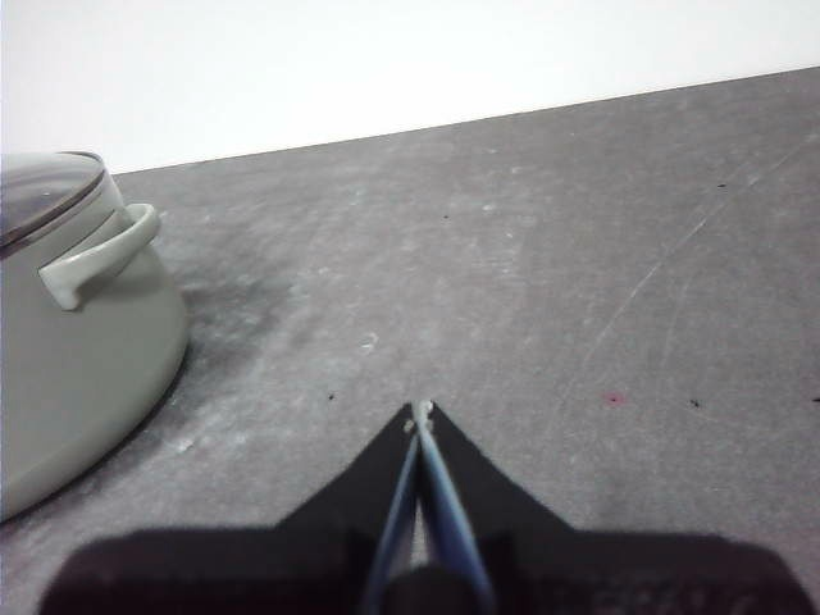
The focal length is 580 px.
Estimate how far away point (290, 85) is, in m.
0.78
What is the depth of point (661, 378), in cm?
29.7
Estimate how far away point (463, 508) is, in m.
0.08
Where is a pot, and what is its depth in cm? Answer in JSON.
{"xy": [95, 319], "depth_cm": 30.1}
